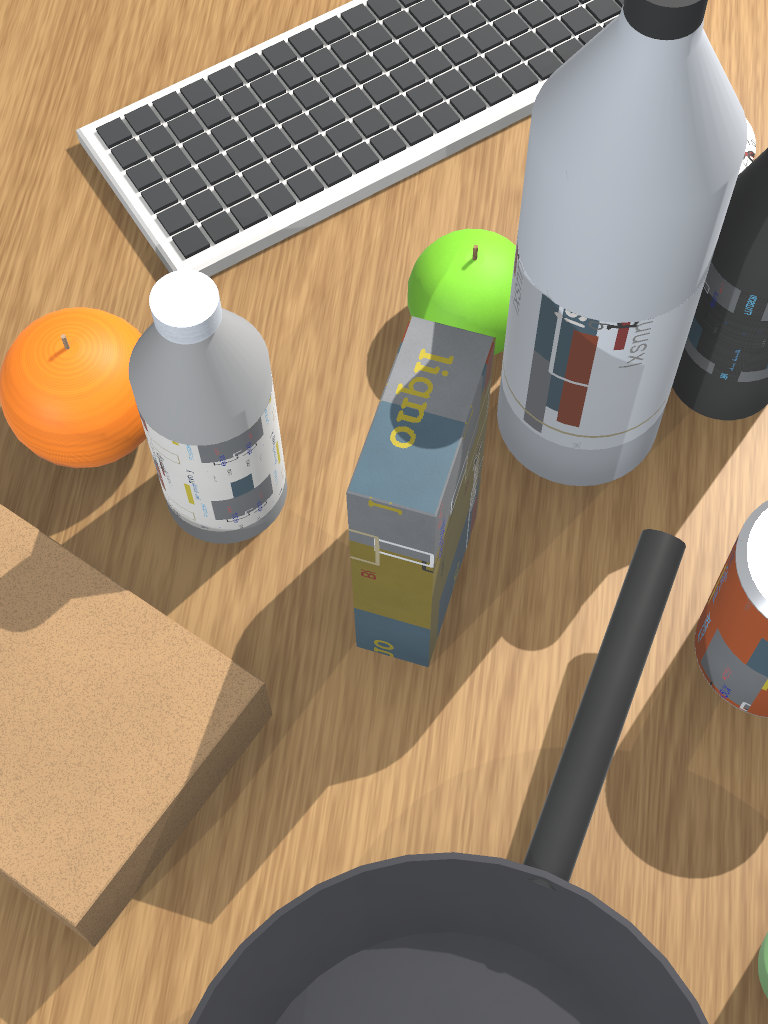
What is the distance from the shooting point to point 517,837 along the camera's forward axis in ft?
2.322

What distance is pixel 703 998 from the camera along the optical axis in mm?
674

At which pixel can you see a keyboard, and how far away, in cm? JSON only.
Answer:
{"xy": [327, 117], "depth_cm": 88.6}

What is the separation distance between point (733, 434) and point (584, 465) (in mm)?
94

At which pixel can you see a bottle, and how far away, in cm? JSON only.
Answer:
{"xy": [209, 412], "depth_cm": 66.6}

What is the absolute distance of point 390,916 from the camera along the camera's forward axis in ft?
2.213

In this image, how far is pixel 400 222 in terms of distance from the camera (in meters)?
0.872

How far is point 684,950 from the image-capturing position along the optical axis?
68.4cm

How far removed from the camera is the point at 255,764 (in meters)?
0.725

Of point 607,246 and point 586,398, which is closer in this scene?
point 607,246

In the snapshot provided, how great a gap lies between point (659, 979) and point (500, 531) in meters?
0.244

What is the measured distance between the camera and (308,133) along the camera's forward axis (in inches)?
34.69

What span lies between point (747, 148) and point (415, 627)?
29.5cm

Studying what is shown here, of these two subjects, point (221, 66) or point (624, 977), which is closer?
point (624, 977)

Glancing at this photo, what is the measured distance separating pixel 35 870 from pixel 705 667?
33.2cm

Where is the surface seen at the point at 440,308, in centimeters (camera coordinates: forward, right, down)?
(78.1, 3.0, -10.7)

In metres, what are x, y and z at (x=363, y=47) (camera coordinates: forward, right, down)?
(0.915, -0.013, -0.287)

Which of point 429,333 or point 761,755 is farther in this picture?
point 761,755

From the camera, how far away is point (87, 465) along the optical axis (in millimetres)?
769
